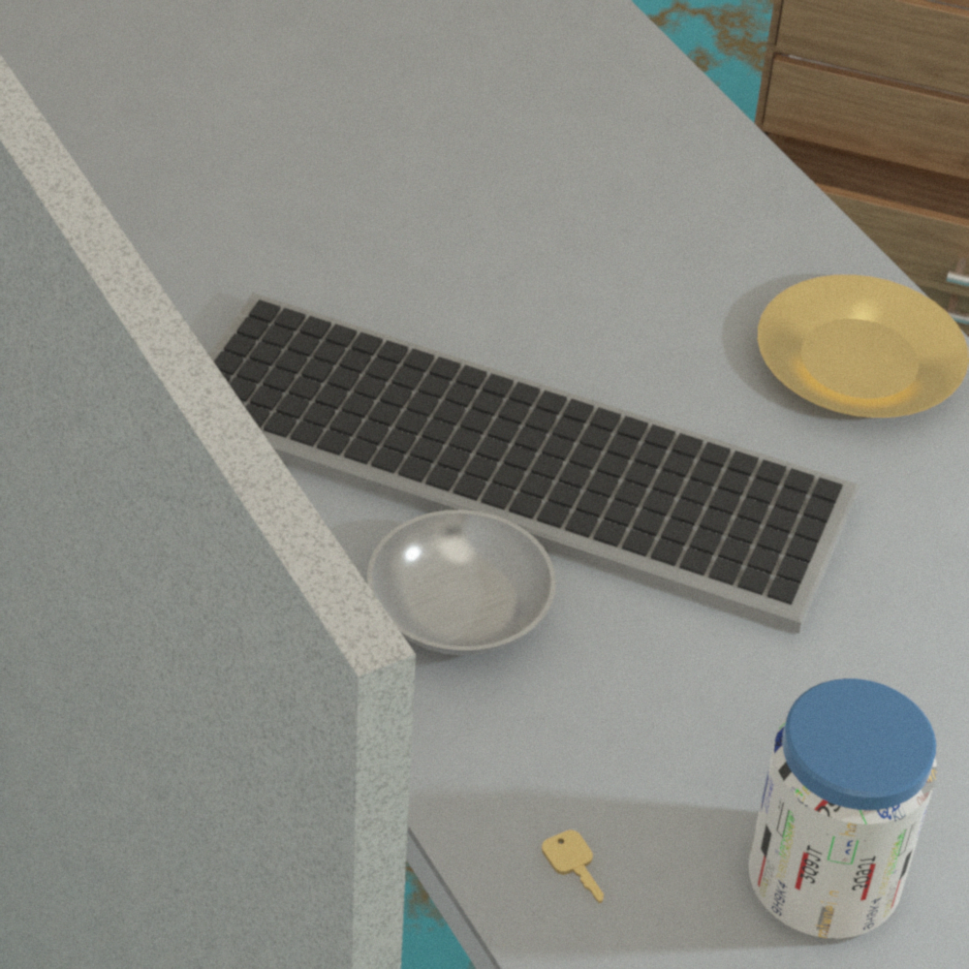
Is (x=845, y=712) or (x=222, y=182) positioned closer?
(x=845, y=712)

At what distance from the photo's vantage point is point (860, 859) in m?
1.281

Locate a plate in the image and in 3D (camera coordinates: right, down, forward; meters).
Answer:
(862, 346), at (0.260, -0.095, 1.676)

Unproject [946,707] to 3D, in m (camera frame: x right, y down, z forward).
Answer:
(0.277, 0.134, 1.460)

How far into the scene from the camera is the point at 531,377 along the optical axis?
164.3 cm

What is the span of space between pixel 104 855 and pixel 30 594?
142 mm

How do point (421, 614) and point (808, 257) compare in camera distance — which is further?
point (808, 257)

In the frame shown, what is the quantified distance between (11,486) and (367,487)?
1.531 ft

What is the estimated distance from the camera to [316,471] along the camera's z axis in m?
1.566

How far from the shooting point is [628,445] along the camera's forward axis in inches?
62.14

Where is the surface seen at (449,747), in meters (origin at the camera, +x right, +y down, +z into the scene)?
(-0.021, 0.153, 1.419)

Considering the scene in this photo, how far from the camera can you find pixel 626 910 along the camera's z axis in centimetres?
134.6

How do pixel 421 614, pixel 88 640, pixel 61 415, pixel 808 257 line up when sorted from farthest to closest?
pixel 808 257 > pixel 421 614 > pixel 88 640 > pixel 61 415

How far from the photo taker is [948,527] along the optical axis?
156.5 centimetres

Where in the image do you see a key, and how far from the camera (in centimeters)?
[572, 859], 136.4 centimeters

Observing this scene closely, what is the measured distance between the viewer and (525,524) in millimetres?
1528

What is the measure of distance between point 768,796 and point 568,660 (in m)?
0.205

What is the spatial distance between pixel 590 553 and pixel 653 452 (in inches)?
3.81

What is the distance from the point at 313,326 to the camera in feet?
5.390
